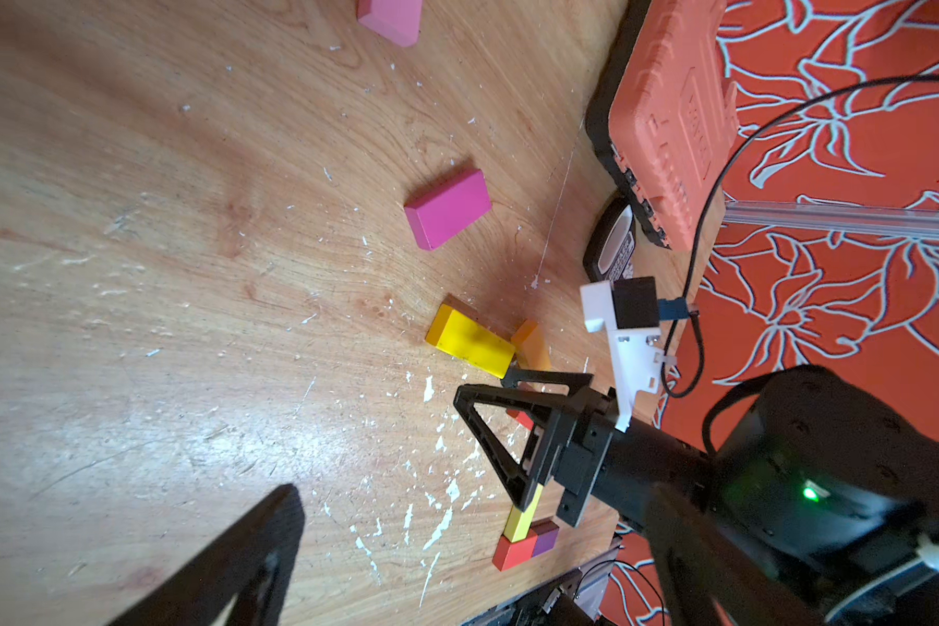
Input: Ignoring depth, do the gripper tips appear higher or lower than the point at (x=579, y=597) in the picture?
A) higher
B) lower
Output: A)
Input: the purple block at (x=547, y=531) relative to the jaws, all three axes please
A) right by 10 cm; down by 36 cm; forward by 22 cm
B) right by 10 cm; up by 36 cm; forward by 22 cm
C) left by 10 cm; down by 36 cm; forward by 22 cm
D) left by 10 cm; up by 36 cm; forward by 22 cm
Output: A)
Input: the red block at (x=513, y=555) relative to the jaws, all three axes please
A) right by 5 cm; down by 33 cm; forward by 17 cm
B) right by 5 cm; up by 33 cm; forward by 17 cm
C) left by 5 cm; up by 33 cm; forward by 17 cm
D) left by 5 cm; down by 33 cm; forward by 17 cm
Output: A)
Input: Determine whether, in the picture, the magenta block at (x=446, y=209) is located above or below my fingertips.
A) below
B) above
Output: B)
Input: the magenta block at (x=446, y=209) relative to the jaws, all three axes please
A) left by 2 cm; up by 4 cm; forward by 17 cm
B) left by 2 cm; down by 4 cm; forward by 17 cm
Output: A)
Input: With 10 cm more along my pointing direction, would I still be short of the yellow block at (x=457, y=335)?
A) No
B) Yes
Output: B)
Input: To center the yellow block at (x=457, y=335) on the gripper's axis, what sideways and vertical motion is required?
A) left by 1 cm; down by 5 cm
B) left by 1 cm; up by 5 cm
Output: A)
